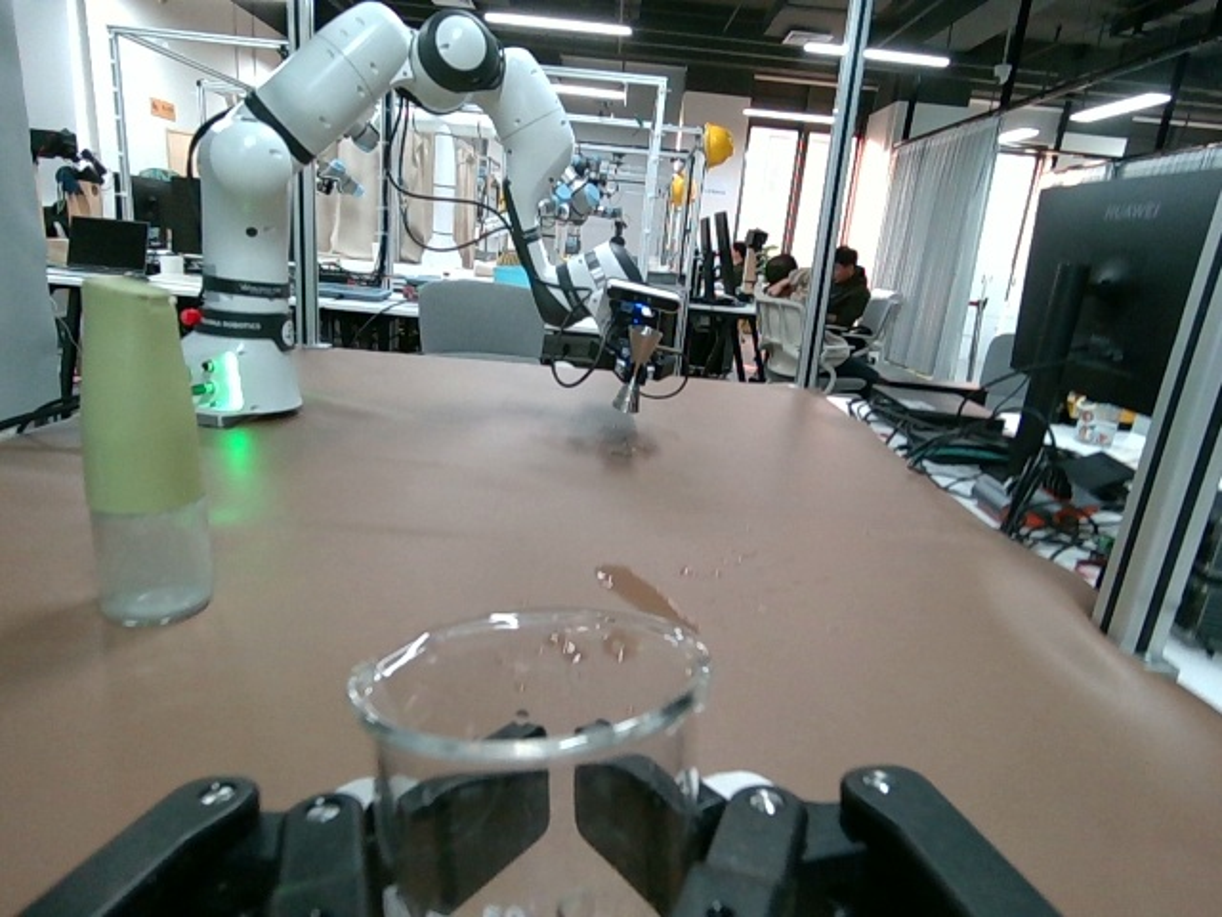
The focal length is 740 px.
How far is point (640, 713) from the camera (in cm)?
13.0
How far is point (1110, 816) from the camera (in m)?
0.42
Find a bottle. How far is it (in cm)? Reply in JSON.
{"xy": [138, 411], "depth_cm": 48.0}
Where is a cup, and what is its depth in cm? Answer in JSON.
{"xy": [592, 768], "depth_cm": 9.7}
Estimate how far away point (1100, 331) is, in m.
1.07
